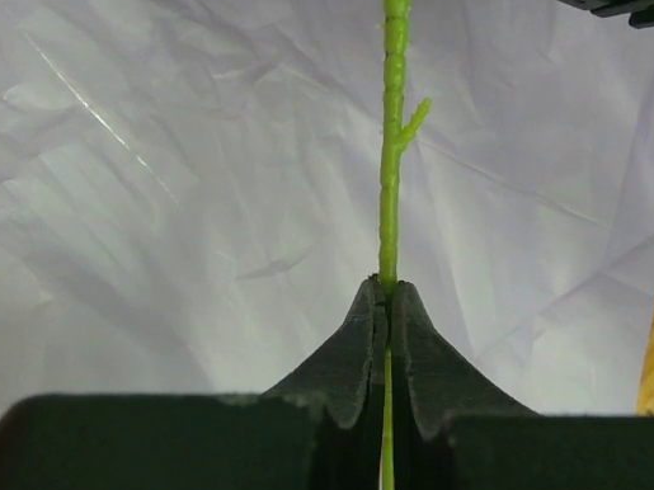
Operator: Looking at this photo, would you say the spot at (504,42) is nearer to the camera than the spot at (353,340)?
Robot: No.
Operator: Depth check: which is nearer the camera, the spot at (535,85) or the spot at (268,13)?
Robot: The spot at (268,13).
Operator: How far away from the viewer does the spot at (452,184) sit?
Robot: 28.7 cm.
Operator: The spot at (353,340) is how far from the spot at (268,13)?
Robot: 19.6 cm.
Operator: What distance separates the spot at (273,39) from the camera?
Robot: 25.1 cm.
